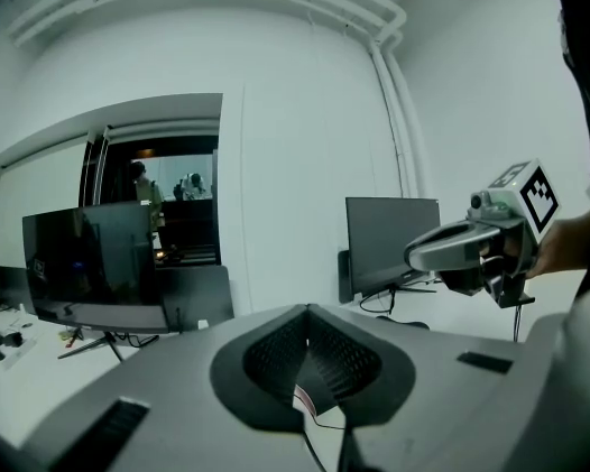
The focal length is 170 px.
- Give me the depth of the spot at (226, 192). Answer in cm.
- 64.7 cm
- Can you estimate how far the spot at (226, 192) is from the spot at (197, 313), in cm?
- 47.3 cm
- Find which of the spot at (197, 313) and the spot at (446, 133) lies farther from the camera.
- The spot at (446, 133)
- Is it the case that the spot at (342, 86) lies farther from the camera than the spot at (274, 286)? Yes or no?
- Yes
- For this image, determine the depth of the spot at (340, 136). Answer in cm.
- 83.4 cm
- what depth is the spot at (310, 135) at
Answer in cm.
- 77.7 cm
